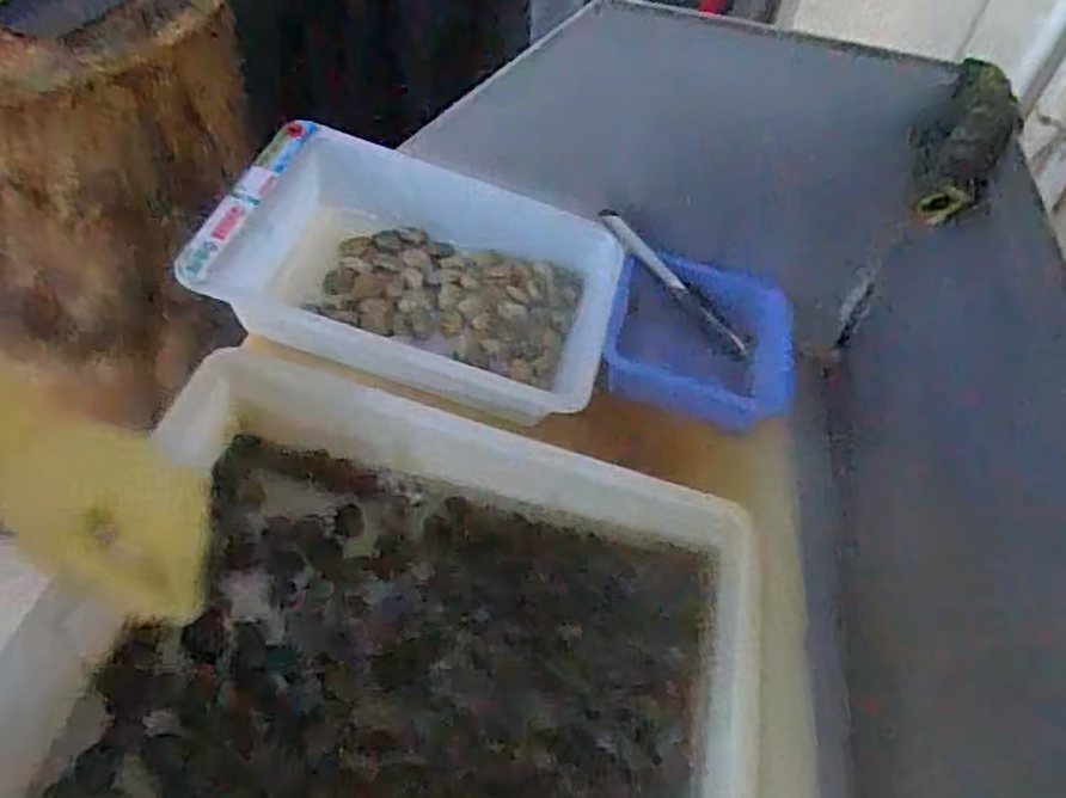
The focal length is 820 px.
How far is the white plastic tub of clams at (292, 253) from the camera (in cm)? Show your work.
Edges: (212, 212), (604, 346)
Real size across the view ≈ 37.9 cm
Size in the image = sqrt((604 - 212)^2 + (346 - 212)^2) = 414 px
Distance from the camera = focal length * real size / size in the image = 820 * 37.9 / 414 = 75.1 cm
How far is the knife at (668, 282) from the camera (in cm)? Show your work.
Edges: (602, 211), (747, 355)
Real size across the view ≈ 20.7 cm
Size in the image = sqrt((747 - 602)^2 + (355 - 211)^2) = 204 px
Distance from the camera = focal length * real size / size in the image = 820 * 20.7 / 204 = 83.2 cm
